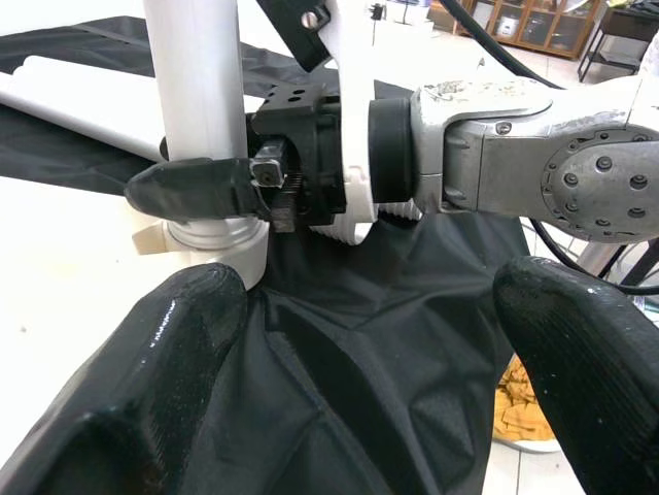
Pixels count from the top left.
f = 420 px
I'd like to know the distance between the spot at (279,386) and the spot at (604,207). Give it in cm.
14.3 centimeters
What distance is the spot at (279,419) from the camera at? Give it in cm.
16.3 centimeters
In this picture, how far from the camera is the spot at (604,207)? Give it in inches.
5.9 inches
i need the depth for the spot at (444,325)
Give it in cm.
21.5 centimeters
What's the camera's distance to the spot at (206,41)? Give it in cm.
17.1 centimeters
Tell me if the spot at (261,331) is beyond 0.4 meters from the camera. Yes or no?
no
